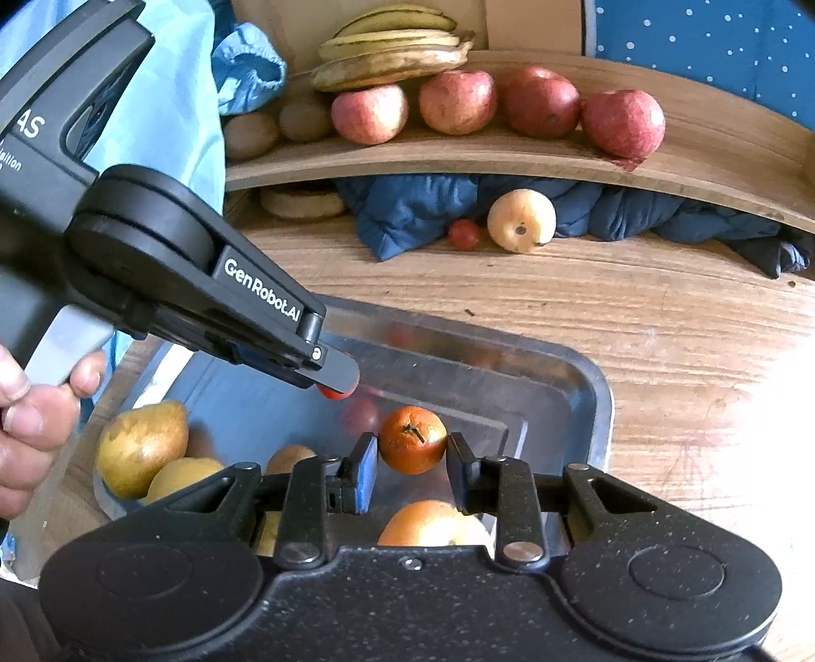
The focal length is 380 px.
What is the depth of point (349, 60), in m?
0.230
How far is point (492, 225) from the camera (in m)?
0.268
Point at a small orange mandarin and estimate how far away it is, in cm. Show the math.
Position in the image: (413, 447)
Edge pixels: (412, 406), (412, 474)
Size in the image = 474 − 406 = 68 px
Actual size ≈ 2.6 cm
Depth = focal length × actual size / size in the image = 380 × 2.6 / 68 = 14.5 cm
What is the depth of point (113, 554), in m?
0.044
